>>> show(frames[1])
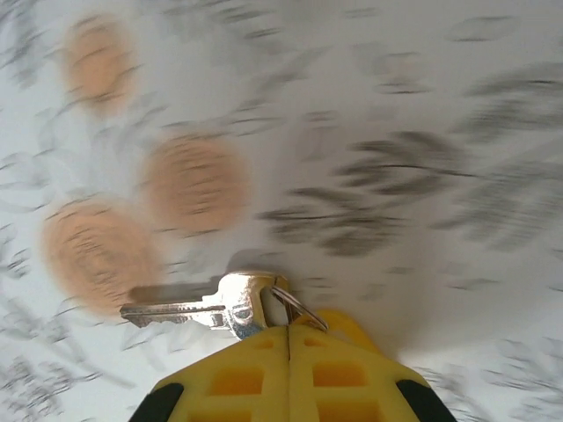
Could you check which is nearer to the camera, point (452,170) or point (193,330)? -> point (452,170)
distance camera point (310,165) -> 84 millimetres
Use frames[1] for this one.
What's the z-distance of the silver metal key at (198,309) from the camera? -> 102 millimetres
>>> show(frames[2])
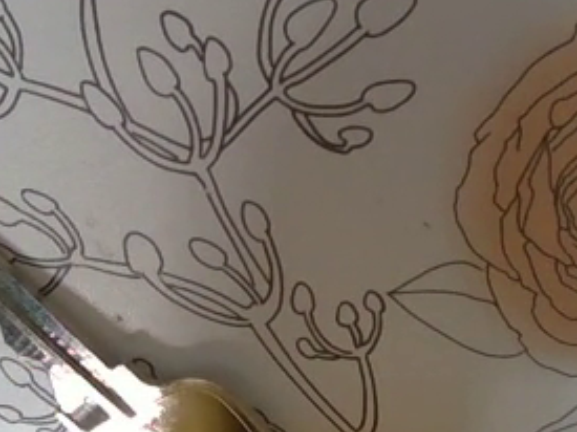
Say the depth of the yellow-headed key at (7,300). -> 96 millimetres
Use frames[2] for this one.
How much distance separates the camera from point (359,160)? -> 86 millimetres
